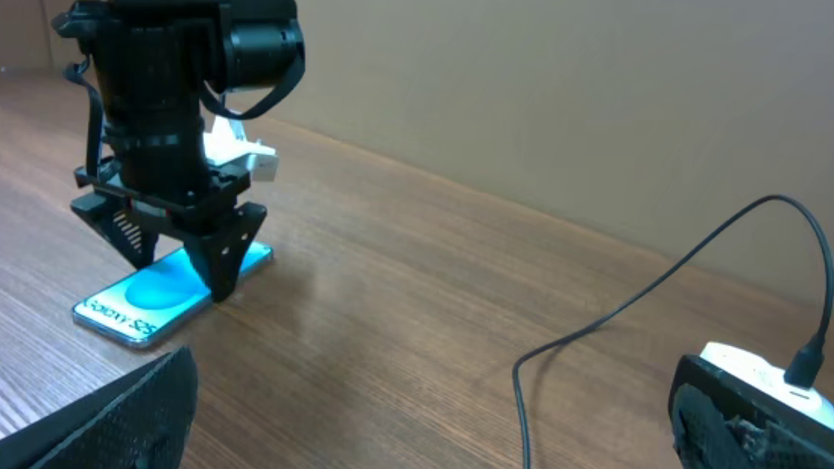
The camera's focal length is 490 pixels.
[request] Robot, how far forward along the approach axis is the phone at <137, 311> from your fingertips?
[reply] That'd be 21.0cm.
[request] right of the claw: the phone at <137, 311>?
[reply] No
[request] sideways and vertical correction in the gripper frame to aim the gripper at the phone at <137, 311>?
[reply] It's 21.3cm left and 14.8cm down in the gripper's frame.
